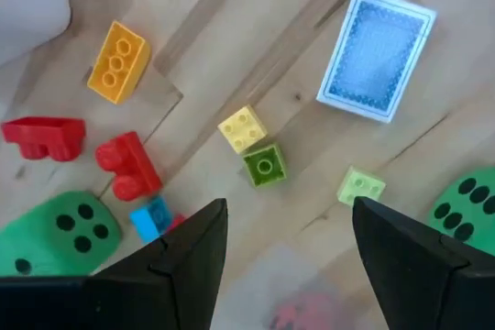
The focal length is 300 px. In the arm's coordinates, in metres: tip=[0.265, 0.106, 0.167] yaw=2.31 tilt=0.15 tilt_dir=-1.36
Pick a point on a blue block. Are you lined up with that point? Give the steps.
Blue block: at (152, 216)
Spot straight below the gripper: (305, 130)
Gap right in the image ≈ -0.144 m
Gap up in the image ≈ -0.082 m
Image right, in the arm's axes = (cos(yaw), sin(yaw)) = (cos(2.31), sin(2.31)) = (-0.674, 0.739)
Image up, in the arm's axes = (-sin(yaw), cos(yaw)) = (-0.739, -0.674)
Move = gap right × image right + gap up × image up = -0.144 × (-0.674, 0.739) + (-0.082) × (-0.739, -0.674) = (0.158, -0.051) m
Goal = tip + move = (0.265, 0.106) + (0.158, -0.051) = (0.423, 0.055) m
Length of the move = √(0.158² + (-0.051)²) = 0.166 m
Lined up (within 0.02 m)? 0.166 ≥ 0.02, so no
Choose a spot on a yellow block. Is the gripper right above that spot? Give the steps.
Yellow block: at (126, 51)
Spot straight below the gripper: (305, 130)
Gap right in the image ≈ -0.158 m
Gap up in the image ≈ 0.070 m
Image right, in the arm's axes = (cos(yaw), sin(yaw)) = (cos(2.31), sin(2.31)) = (-0.674, 0.739)
Image up, in the arm's axes = (-sin(yaw), cos(yaw)) = (-0.739, -0.674)
Move = gap right × image right + gap up × image up = -0.158 × (-0.674, 0.739) + 0.070 × (-0.739, -0.674) = (0.055, -0.164) m
Goal = tip + move = (0.265, 0.106) + (0.055, -0.164) = (0.320, -0.058) m
Length of the move = √(0.055² + (-0.164)²) = 0.173 m
Lined up (within 0.02 m)? 0.173 ≥ 0.02, so no
